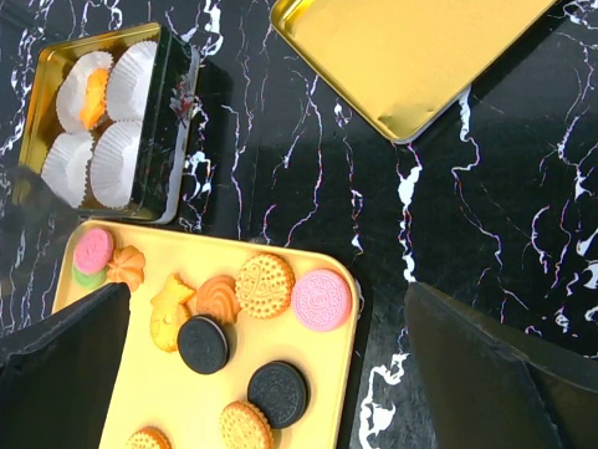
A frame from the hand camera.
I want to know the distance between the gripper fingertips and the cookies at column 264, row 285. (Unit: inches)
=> 8.5 in
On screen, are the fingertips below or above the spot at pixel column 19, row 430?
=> above
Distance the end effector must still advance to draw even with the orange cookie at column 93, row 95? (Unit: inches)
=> 13.2 in
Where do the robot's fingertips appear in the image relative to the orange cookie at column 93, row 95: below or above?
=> below
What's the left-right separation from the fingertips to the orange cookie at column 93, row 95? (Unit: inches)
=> 6.9 in to the left
